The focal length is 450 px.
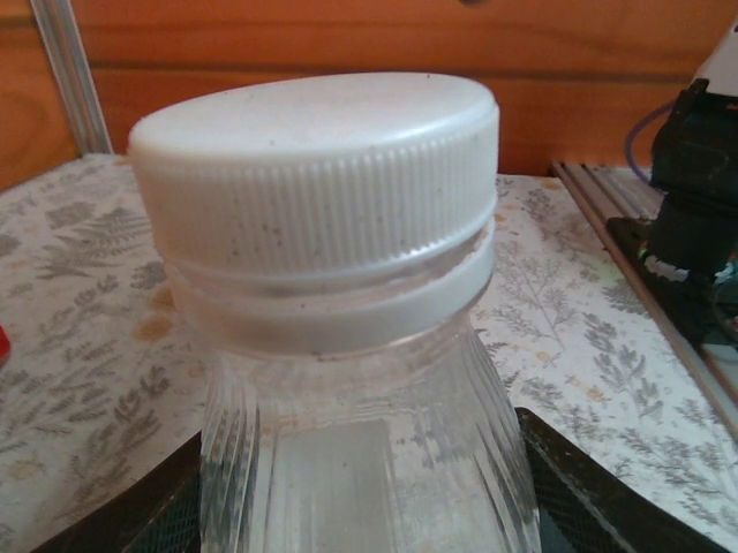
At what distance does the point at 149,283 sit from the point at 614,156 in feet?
2.104

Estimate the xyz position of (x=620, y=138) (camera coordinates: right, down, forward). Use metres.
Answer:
(0.363, -0.198, 0.645)

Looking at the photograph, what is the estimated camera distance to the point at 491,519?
73mm

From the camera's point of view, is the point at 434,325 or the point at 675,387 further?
the point at 675,387

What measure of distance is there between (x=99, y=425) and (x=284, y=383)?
0.811 ft

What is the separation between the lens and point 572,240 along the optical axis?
18.30 inches

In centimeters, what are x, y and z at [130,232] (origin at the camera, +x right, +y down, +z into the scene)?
(-24.9, -4.5, 46.6)

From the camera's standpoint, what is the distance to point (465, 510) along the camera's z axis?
0.233 ft

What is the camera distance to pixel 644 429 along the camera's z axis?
0.261 m

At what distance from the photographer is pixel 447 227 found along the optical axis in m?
0.062

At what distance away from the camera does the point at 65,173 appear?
24.25 inches

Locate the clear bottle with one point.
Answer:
(364,460)

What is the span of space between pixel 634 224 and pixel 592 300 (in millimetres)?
158

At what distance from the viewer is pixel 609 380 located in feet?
0.965

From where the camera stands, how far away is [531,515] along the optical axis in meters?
0.078

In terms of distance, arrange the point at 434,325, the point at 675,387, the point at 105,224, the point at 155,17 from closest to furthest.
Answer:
the point at 434,325 → the point at 675,387 → the point at 105,224 → the point at 155,17

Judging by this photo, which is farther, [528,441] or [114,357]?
[114,357]

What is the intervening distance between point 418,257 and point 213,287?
29 millimetres
